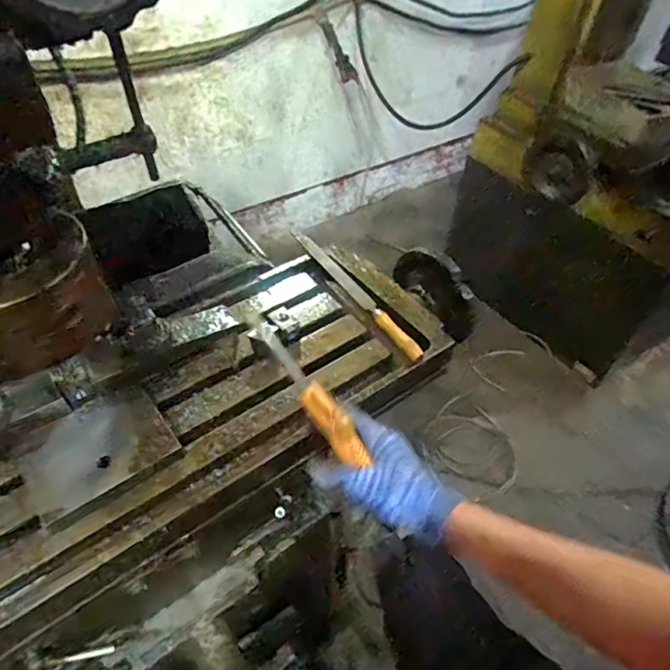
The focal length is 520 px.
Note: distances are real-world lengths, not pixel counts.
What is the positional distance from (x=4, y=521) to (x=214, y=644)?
0.857ft

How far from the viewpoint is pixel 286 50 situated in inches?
63.98

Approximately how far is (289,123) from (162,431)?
157.4 cm

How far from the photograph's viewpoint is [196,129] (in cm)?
165.7

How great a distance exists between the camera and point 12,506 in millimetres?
464

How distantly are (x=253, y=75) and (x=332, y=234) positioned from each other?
0.795 meters

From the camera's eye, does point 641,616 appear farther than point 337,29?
No

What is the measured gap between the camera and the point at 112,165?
1586mm

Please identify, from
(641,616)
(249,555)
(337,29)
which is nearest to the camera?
(641,616)

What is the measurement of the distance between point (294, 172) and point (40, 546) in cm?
177.0

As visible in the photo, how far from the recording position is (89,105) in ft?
4.684

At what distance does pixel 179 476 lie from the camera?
497 millimetres

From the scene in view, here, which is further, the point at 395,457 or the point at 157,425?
the point at 157,425

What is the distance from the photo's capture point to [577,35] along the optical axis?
135.2 centimetres

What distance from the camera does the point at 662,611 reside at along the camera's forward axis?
0.361m

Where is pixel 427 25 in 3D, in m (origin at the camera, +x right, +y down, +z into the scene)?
(0.355, -1.185, 1.972)

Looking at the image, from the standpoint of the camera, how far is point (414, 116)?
7.356 ft

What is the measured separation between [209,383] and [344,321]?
17.5cm

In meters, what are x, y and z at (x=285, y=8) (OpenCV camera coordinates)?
(-0.146, -0.964, 1.521)

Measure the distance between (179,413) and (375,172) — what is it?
187.0 cm

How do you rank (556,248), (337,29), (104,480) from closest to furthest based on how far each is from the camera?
1. (104,480)
2. (556,248)
3. (337,29)

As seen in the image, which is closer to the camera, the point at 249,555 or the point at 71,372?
the point at 71,372

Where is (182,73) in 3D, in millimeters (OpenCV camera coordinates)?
(-448, -767, 1511)
